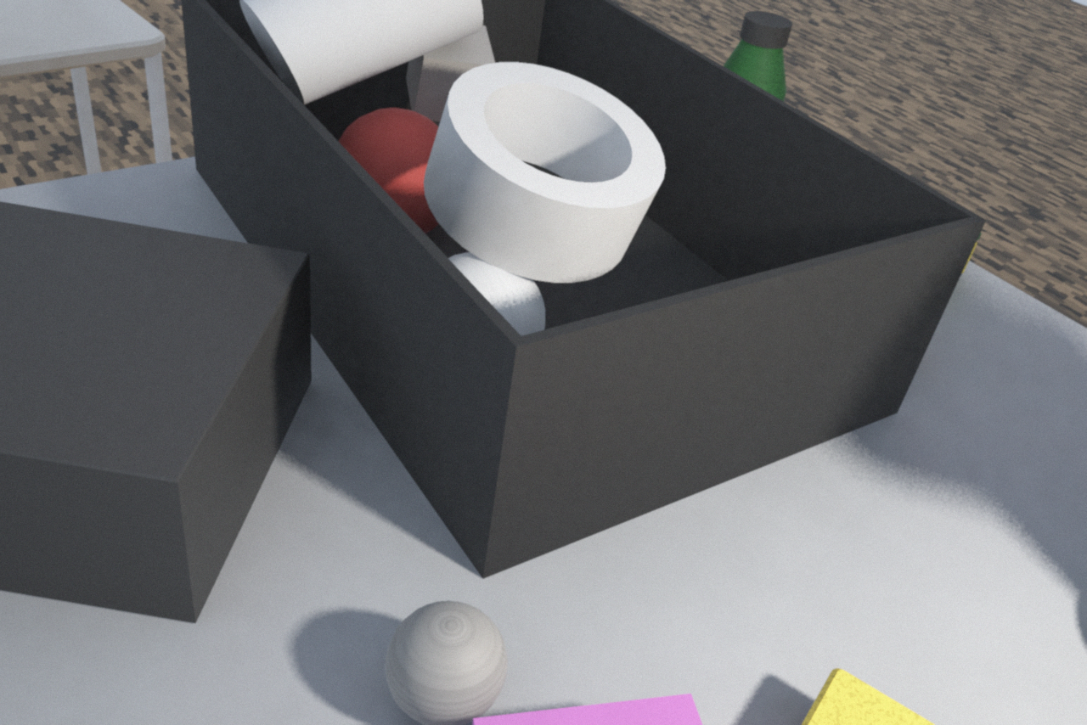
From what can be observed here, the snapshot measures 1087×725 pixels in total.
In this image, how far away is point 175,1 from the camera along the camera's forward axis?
306.8 centimetres

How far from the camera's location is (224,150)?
0.576 m

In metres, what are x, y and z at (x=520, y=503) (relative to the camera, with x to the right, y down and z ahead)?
(-0.009, 0.056, 0.389)

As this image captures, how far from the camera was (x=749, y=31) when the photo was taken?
604 millimetres

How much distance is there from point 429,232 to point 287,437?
0.662 ft

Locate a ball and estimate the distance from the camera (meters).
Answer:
(446, 664), 0.325 meters

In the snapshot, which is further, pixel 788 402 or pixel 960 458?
pixel 960 458

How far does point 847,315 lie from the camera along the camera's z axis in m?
0.443

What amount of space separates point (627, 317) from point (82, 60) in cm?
152.0

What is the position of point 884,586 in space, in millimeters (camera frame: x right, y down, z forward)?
(150, 98, 432)

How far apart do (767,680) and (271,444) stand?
0.757 ft

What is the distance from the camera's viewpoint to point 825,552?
0.443 m

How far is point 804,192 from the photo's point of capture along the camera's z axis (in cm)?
54.5

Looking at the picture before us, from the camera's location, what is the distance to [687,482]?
0.452m

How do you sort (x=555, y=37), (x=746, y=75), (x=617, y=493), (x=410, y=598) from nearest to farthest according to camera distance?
(x=410, y=598) < (x=617, y=493) < (x=746, y=75) < (x=555, y=37)

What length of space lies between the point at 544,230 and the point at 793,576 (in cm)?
18.9

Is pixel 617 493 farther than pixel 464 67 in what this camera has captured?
No

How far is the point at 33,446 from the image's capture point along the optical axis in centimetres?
32.8
